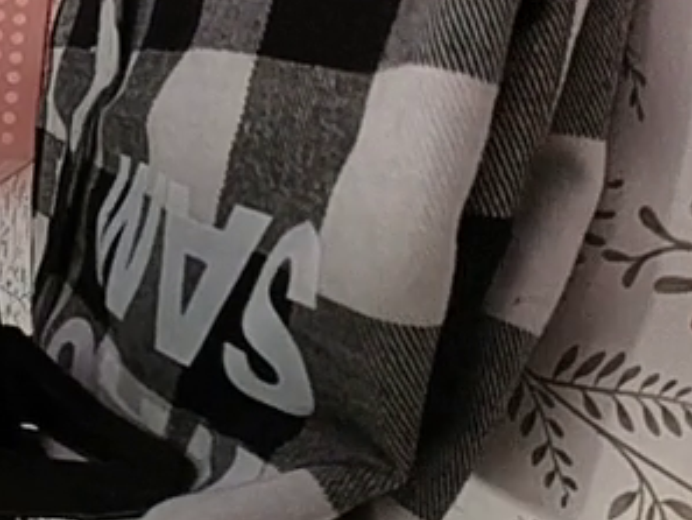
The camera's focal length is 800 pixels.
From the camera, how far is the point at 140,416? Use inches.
Approximately 6.8 inches.
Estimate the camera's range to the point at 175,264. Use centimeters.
16.8 centimeters, roughly.
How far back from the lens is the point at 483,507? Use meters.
0.157 meters, roughly.
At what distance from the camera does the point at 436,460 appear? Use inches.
Around 4.8 inches.
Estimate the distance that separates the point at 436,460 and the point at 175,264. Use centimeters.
About 7.5 centimeters apart.
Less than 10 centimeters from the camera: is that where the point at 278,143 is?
Nope
